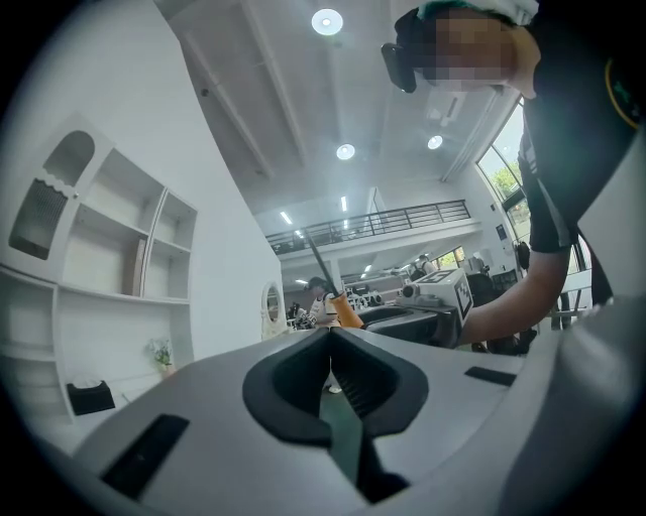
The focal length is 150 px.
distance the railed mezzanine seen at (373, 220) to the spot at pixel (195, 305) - 5.17 m
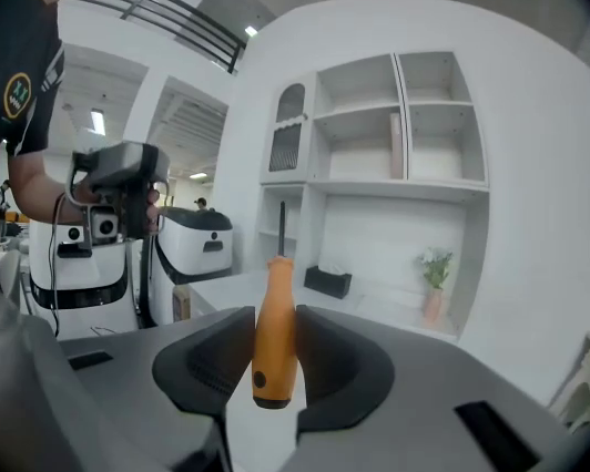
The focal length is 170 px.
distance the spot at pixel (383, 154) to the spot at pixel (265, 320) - 0.96 m
